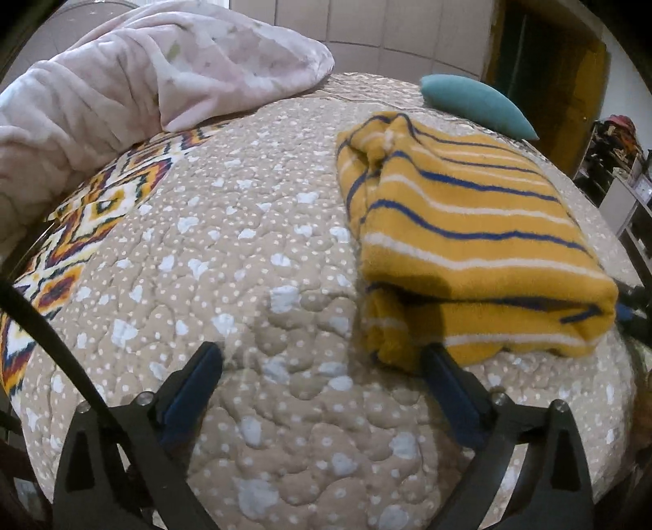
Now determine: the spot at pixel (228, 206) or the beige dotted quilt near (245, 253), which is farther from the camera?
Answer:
It would be the spot at pixel (228, 206).
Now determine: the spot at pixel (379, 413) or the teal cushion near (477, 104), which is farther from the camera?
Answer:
It would be the teal cushion near (477, 104).
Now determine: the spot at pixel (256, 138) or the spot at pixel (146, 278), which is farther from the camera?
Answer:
It would be the spot at pixel (256, 138).
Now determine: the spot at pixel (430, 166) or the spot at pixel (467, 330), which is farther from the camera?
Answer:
It would be the spot at pixel (430, 166).
